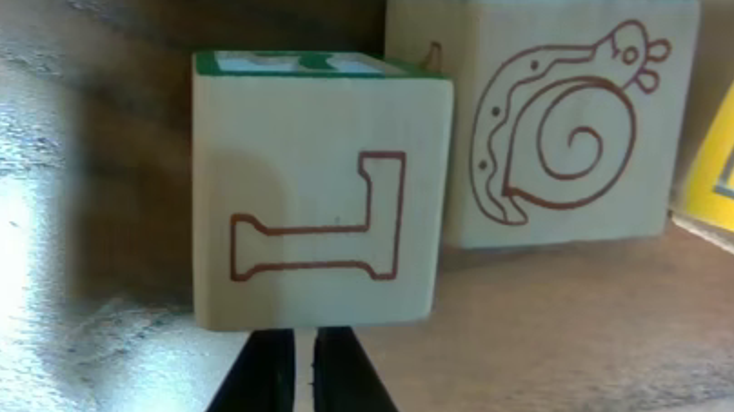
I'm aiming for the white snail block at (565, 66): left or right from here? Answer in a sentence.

Measured against the claw, the white snail block at (565, 66) lies right.

